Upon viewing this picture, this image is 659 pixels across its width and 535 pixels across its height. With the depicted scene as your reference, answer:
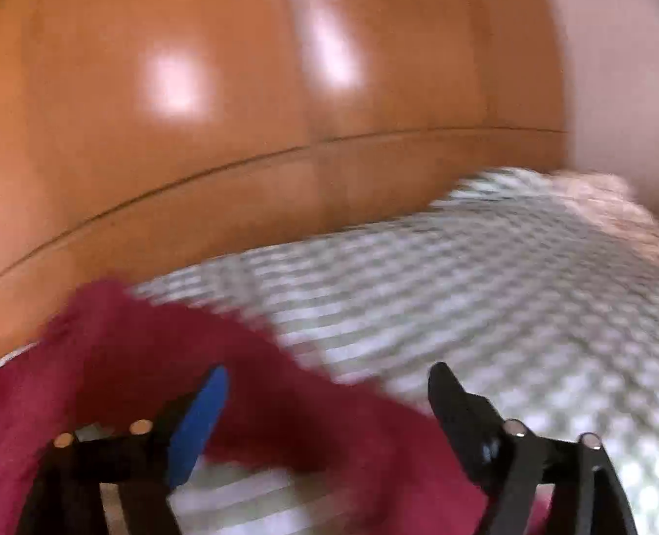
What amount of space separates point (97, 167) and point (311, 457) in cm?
47.0

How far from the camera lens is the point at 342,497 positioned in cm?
13.6

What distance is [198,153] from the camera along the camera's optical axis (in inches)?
15.49

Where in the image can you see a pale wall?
(643, 84)

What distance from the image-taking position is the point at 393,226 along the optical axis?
17.57 inches

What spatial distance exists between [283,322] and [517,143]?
70.0cm

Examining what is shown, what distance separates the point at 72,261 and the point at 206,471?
16.85 inches

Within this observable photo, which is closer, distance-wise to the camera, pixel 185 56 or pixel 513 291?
pixel 513 291

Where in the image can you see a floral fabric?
[594,196]

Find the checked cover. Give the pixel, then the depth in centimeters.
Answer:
[520,304], 25.9 centimeters

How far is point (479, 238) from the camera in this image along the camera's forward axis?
1.268 ft

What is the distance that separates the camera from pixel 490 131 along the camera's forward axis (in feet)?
1.83

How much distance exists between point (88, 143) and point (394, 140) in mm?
507

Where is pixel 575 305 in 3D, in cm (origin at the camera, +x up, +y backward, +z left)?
(-3.3, -23.0, -25.2)

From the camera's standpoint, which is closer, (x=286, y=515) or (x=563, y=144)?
(x=286, y=515)

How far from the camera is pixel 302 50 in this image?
1.259ft

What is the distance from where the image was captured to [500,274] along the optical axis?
0.31 metres

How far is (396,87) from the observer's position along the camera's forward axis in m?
0.46

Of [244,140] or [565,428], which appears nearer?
[565,428]

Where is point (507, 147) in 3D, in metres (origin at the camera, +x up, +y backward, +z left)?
(0.295, -0.589, -0.424)
